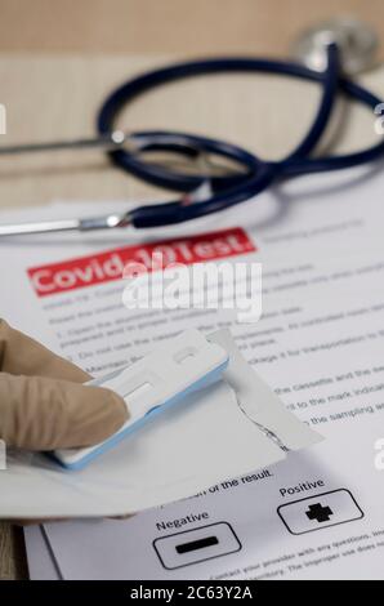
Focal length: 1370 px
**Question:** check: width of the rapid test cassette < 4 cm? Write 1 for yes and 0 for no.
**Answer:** 1

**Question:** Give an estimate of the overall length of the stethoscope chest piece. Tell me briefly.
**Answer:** I'd put the stethoscope chest piece at 4.3 cm.

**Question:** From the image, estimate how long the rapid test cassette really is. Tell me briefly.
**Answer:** Around 6.6 cm, longest side.

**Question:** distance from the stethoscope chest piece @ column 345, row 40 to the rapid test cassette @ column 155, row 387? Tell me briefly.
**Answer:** About 30.1 cm, straight-line.

